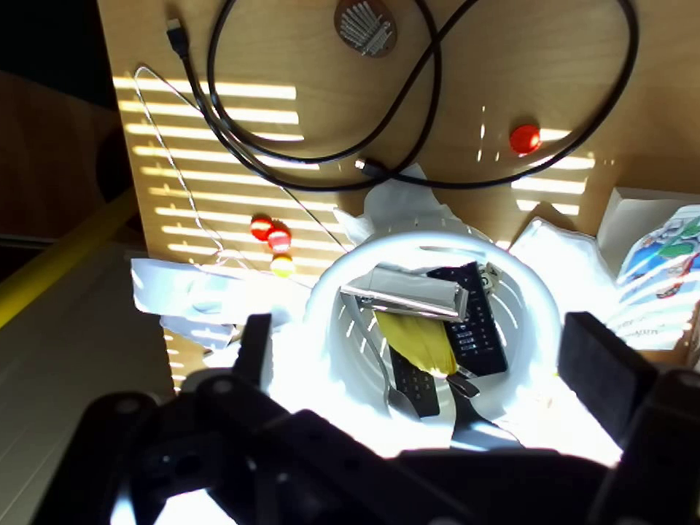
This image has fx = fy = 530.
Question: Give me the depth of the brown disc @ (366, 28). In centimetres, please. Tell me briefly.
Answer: In camera coordinates, the brown disc @ (366, 28) has a depth of 55.1 centimetres.

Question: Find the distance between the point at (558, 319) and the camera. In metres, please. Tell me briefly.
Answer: Looking through the camera, the point at (558, 319) is about 0.526 metres away.

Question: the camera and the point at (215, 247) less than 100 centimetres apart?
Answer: yes

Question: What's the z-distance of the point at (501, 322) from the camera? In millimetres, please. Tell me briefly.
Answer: The point at (501, 322) appears at a camera distance of 599 millimetres.

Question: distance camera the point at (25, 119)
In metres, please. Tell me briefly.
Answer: The estimated depth of the point at (25, 119) from the camera is 1.470 metres.

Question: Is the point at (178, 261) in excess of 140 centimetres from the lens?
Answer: no

